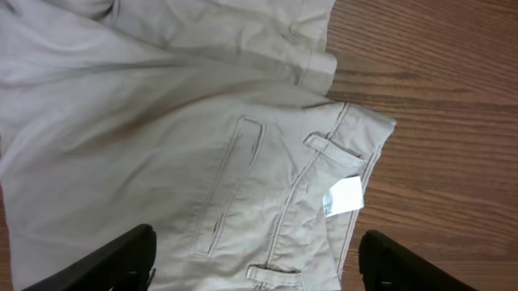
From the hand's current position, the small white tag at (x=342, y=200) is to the right.
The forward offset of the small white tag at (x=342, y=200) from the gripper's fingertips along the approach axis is 5.7 inches.
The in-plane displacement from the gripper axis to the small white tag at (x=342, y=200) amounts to 3.3 inches right and 3.7 inches down.
